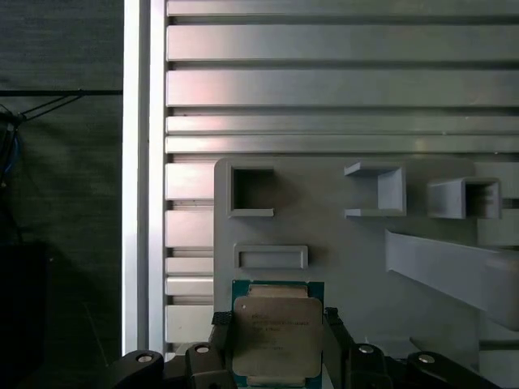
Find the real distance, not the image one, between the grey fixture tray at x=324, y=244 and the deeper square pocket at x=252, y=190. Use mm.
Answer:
approximately 73 mm
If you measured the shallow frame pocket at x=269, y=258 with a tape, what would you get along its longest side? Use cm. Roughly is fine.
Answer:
approximately 6 cm
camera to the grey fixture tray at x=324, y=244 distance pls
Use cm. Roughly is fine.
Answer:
approximately 26 cm
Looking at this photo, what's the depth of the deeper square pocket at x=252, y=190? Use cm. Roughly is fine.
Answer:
approximately 27 cm
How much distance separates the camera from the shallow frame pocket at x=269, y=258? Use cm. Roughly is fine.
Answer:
approximately 25 cm
